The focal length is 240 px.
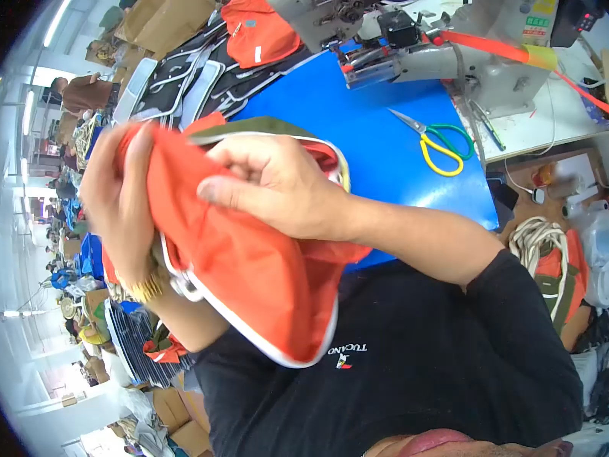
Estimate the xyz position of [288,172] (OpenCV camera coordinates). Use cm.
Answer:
(-1.2, -4.1, 16.8)

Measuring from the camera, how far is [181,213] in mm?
164

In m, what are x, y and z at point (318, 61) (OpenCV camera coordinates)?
(0.027, -0.454, 0.516)

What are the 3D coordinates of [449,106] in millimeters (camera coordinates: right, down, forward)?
(294, -260, 371)

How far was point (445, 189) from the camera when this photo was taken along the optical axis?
39.4cm

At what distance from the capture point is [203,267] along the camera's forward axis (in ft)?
0.609

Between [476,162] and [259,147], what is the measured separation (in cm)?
41.8

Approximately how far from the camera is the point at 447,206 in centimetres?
39.7

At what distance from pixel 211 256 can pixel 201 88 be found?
68.0cm

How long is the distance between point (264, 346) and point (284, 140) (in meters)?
0.160

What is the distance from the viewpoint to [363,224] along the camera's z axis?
20.3 cm

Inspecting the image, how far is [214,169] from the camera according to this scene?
6.86 inches

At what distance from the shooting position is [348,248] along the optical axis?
326mm

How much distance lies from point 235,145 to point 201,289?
0.395 feet

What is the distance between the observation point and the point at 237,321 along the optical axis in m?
0.171

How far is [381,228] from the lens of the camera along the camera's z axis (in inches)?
8.13
